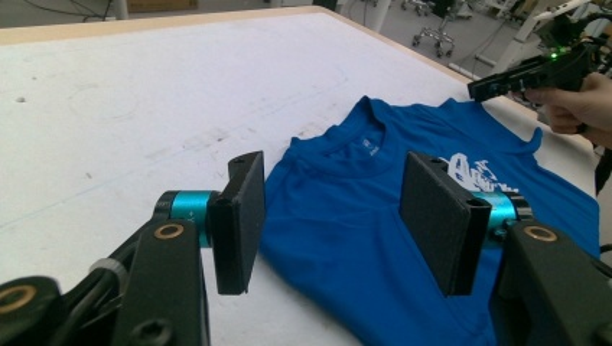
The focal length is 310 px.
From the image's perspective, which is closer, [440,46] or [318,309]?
[318,309]

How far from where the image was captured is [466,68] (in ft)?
8.631

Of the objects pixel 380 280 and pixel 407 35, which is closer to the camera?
pixel 380 280

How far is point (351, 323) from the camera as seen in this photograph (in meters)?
0.167

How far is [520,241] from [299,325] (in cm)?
13.0

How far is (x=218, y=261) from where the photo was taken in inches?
3.13

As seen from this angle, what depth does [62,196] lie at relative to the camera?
0.615 feet

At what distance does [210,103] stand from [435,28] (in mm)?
3532

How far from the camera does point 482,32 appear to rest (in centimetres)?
322.7

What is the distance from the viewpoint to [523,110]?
493mm

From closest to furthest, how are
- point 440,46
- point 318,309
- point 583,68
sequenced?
point 318,309
point 583,68
point 440,46

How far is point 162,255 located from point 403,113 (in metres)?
0.351

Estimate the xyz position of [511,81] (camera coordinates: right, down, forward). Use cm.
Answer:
(26.7, -11.9, 40.4)

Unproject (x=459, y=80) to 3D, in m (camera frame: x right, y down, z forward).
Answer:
(0.259, -0.157, 0.526)

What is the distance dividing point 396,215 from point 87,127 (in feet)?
0.799

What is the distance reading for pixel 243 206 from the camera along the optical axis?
0.081 metres

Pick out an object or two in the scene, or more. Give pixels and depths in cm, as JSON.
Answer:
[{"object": "collar", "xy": [365, 144], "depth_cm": 29.6}]

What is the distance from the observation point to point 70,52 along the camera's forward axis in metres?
0.300
